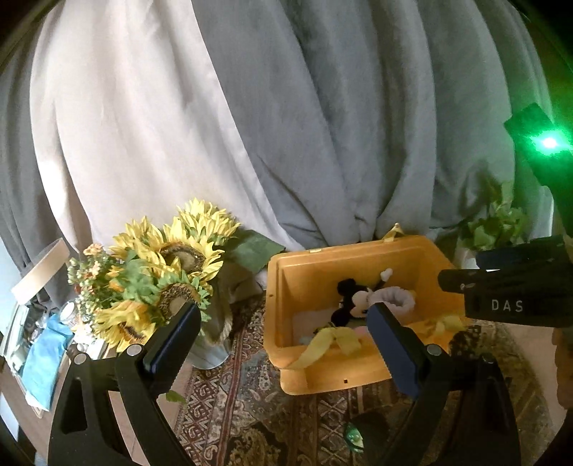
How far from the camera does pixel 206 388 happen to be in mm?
303

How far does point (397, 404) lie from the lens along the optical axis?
233mm

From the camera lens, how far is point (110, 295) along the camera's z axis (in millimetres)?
183

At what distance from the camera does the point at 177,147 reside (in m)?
0.287

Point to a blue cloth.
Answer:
(47, 351)

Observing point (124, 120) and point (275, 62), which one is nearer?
point (275, 62)

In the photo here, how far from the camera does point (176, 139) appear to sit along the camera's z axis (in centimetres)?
27.8

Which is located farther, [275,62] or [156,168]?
[156,168]

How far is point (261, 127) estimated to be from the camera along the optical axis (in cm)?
30.8

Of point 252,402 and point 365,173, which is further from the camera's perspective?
point 365,173

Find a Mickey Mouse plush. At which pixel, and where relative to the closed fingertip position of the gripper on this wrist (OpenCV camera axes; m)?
(353, 299), offset (0.118, 0.061, 0.222)

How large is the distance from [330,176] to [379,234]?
0.170m

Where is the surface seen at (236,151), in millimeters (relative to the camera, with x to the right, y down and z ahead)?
(-86, -168, 370)

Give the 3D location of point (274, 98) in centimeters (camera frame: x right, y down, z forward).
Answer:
(-1.3, -20.2, 25.8)

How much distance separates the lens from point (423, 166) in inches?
11.15

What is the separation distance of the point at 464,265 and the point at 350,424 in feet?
1.011

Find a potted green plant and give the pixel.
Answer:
(498, 222)

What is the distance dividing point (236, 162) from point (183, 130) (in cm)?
12.1

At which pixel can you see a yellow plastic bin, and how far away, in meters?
(358, 376), 0.276 meters

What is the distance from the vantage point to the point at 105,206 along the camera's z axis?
305 mm

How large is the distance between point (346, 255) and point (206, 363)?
1.010 ft
